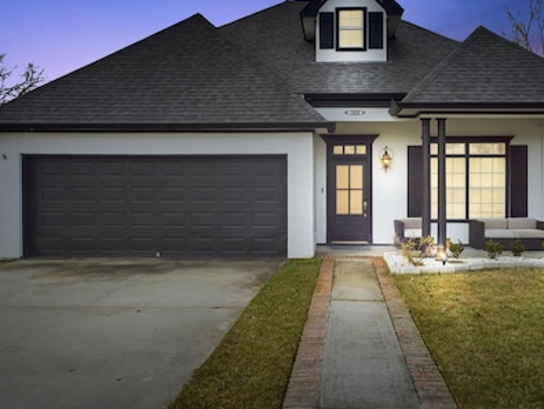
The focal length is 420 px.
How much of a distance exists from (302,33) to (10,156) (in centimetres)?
849

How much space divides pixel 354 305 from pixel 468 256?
4.34 meters

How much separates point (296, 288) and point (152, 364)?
313cm

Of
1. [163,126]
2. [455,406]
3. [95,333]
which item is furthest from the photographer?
[163,126]

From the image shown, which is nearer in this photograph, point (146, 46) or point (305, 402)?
point (305, 402)

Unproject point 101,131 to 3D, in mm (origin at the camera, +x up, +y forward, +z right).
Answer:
(1733, 10436, -3917)

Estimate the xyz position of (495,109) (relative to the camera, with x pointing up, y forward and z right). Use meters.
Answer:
(1.98, 8.19, 4.64)

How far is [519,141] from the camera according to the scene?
1034 cm

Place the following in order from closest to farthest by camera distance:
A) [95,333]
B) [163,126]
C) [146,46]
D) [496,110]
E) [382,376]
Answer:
[382,376] → [95,333] → [496,110] → [163,126] → [146,46]

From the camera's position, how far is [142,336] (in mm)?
5095

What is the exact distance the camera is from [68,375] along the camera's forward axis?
13.6 ft

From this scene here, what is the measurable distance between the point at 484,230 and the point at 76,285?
343 inches

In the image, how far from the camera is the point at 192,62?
1141 centimetres

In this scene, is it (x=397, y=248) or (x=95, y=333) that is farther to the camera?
(x=397, y=248)

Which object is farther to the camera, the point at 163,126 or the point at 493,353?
the point at 163,126

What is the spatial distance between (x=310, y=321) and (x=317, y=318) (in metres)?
0.13

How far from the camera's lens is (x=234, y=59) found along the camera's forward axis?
37.0 feet

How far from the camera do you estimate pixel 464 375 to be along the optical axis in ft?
11.7

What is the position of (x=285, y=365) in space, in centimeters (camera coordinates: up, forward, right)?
(-149, 399, 15)

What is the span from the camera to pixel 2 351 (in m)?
4.86

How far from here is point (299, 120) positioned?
947cm

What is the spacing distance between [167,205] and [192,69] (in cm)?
364

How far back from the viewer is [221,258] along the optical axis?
10188mm
